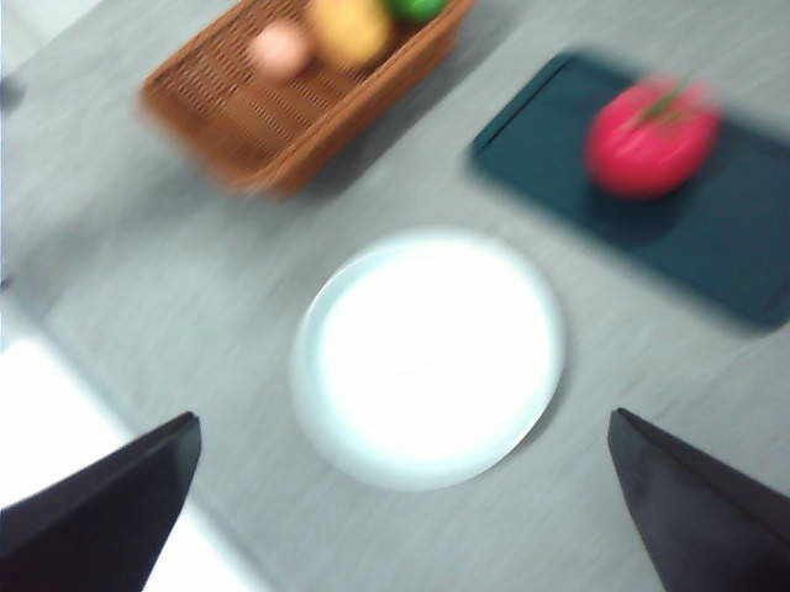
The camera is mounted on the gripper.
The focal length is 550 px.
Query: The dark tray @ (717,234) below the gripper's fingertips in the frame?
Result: No
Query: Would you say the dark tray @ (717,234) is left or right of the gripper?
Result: Right
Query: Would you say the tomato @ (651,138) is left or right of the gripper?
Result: Right
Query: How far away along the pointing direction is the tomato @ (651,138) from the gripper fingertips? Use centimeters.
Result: 28.0cm
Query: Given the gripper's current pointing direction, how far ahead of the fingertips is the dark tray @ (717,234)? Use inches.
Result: 11.1in
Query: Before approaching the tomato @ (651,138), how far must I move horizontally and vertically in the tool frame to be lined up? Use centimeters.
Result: Right: 16.4cm / up: 3.4cm
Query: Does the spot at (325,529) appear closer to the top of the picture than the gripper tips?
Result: No
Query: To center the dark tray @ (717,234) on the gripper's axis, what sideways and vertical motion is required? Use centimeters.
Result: Right: 22.2cm / down: 3.3cm
